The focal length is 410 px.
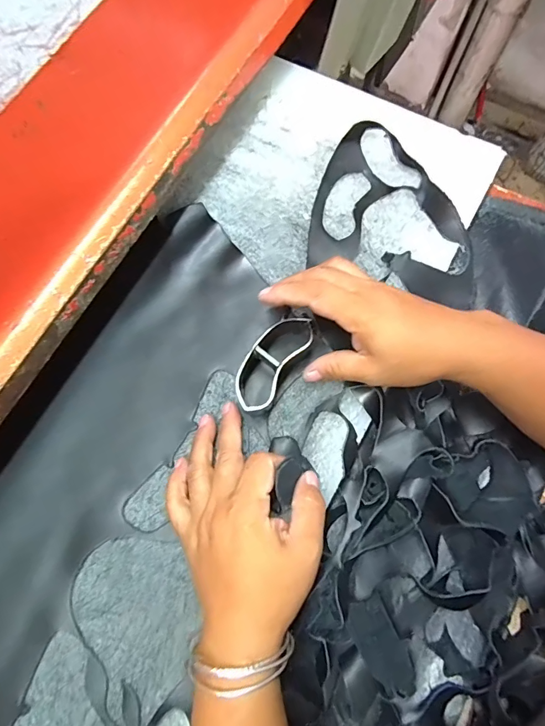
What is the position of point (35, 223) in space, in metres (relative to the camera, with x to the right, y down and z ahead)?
(-0.159, -0.093, 0.274)

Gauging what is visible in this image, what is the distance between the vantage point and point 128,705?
0.279 metres

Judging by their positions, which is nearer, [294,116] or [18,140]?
[18,140]

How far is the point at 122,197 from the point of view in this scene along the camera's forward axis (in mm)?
314

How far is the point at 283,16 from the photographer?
37.3 cm

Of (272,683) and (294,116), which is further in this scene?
(294,116)

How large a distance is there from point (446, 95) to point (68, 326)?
5.771 ft

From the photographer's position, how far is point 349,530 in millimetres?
323

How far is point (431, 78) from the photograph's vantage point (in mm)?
1468

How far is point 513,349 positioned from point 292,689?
29.4cm

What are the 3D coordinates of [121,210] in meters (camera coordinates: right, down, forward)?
(-0.115, -0.117, 0.313)

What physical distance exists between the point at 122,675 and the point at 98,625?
3.7 cm

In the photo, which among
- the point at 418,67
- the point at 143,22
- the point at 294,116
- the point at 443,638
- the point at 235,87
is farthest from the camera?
the point at 418,67

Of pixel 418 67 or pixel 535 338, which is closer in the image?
pixel 535 338

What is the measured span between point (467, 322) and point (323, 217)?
0.175m

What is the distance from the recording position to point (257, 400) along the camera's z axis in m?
0.348

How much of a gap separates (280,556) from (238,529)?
0.101ft

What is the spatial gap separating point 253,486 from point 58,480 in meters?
0.162

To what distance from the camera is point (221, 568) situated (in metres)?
0.258

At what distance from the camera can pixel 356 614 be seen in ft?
1.033

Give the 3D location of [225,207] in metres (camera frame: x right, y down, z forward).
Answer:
(-0.046, -0.149, 0.394)

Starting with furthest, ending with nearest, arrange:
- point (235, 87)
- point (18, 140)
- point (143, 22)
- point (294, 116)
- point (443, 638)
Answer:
1. point (294, 116)
2. point (235, 87)
3. point (443, 638)
4. point (143, 22)
5. point (18, 140)

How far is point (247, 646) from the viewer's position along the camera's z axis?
0.238 metres
